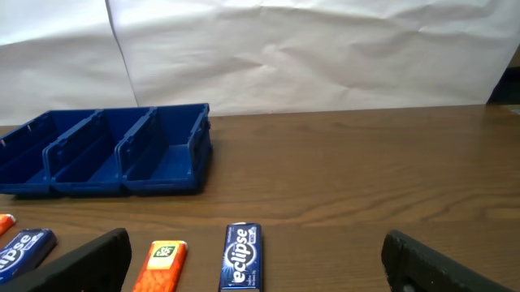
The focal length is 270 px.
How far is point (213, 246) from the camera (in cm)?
30.1
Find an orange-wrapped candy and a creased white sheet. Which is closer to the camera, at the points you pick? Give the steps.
Orange-wrapped candy: pixel (158, 279), depth ≈ 25.1 cm
Creased white sheet: pixel (63, 71), depth ≈ 56.5 cm
Comparison: 25.1 < 56.5
Answer: orange-wrapped candy
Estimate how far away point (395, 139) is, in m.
0.49
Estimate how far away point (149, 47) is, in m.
0.53
